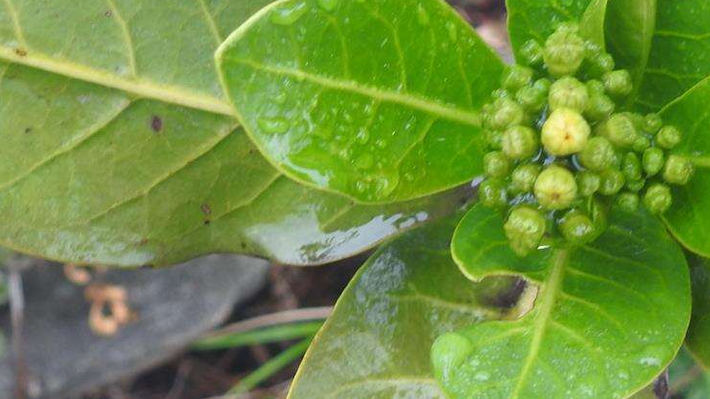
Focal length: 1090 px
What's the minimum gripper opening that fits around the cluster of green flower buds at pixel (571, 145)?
2.4 centimeters
